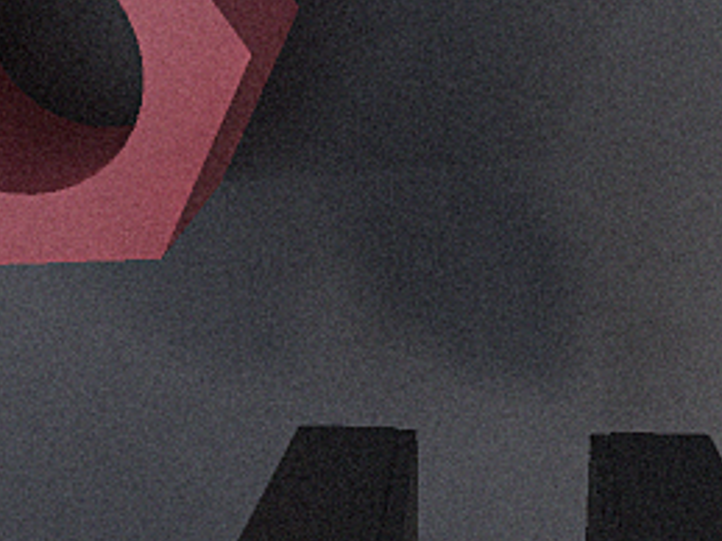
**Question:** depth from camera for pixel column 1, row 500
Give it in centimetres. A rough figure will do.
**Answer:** 13 centimetres

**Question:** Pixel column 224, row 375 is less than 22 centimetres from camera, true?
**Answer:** Yes

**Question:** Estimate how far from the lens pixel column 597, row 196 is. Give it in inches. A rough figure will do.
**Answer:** 4 inches

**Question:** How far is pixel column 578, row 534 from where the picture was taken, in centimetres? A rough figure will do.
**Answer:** 12 centimetres

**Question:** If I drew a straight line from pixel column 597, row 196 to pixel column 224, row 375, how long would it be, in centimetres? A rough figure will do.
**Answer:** 4 centimetres

